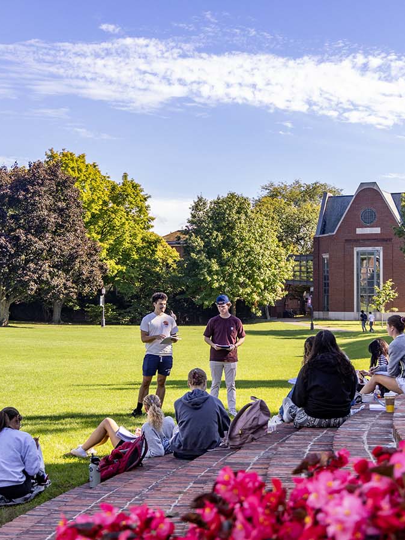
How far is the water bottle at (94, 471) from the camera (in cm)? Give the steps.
Opposite edges: (94, 455), (94, 487)
Real size ≈ 32.5 cm
Size in pixels = 487 − 455 = 32 px
Focal length ≈ 680 px
Distance = focal length × real size / size in pixels = 680 × 32.5 / 32 = 690.6 cm
